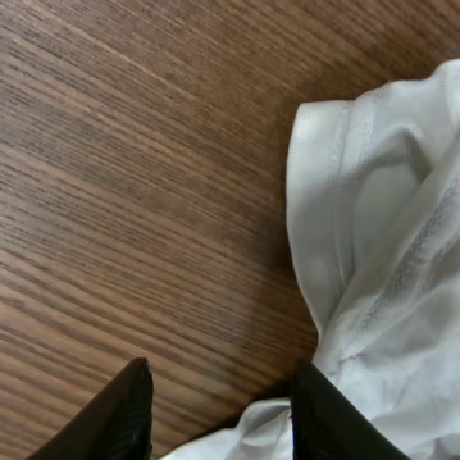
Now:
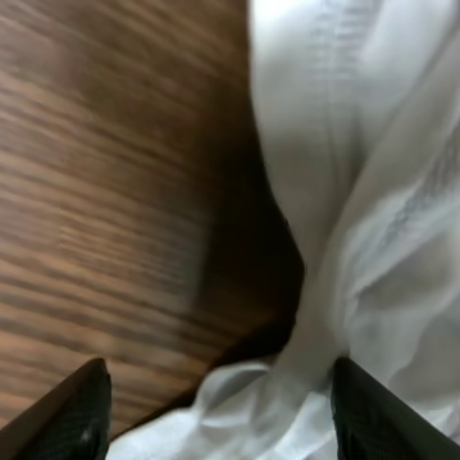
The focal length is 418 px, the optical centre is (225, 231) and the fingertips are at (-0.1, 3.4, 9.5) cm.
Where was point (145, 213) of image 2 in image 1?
[216, 289]
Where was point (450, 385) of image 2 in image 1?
[421, 425]
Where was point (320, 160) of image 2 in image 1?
[330, 265]
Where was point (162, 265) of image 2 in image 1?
[223, 323]
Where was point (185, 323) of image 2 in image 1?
[234, 364]
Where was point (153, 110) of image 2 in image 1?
[226, 230]
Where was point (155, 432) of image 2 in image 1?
[207, 445]
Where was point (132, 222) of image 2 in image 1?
[207, 294]
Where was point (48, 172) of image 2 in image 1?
[163, 263]
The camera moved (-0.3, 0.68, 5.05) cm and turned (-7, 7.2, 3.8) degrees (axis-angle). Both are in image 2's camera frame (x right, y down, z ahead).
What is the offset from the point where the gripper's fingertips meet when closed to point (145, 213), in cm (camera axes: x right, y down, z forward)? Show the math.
Match in image 1: (216, 289)
Lens distortion: small
Corrected for the turn = (216, 289) rotated by (7, -7.2, -3.8) degrees = (166, 240)
Parallax in y = 240 - 213 = 27 px
Pixels from centre = 240 - 231 = 9 px
Depth = (focal length × move down - pixels from centre × move ahead) / parallax = (418 × 0.68 - 9 × 5.05) / 27 = (284.24 - 45.45) / 27 = 238.79 / 27 = 8.8 cm
Right of the camera = (x - centre x) × depth / focal length = (145 - 225) × 8.8 / 418 = -1.7 cm
Down from the camera = (y - centre y) × depth / focal length = (213 - 231) × 8.8 / 418 = -0.4 cm
From the fingertips = (right, down, depth) - fingertips = (-1.7, -0.4, 8.8) - (-0.1, 3.4, 9.5) = (-1.6, -3.8, -0.7) cm
Between the fingers? no
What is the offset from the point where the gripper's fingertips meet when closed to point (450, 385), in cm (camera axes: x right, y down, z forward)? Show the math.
Match in image 1: (421, 425)
Lens distortion: small
Corrected for the turn = (421, 425) rotated by (7, -7.2, -3.8) degrees = (363, 348)
Parallax in x = 363 - 450 = -87 px
Pixels from centre = 363 - 225 = 138 px
Depth = (focal length × move right - pixels from centre × move ahead) / parallax = (418 × (-0.3) - 138 × 5.05) / (-87) = (-125.4 - 696.9) / (-87) = -822.3 / (-87) = 9.5 cm
Right of the camera = (x - centre x) × depth / focal length = (450 - 225) × 9.5 / 418 = 5.1 cm
Down from the camera = (y - centre y) × depth / focal length = (385 - 231) × 9.5 / 418 = 3.5 cm
From the fingertips = (right, down, depth) - fingertips = (5.1, 3.5, 9.5) - (-0.1, 3.4, 9.5) = (5.2, 0.1, 0.0) cm
Between the fingers? no
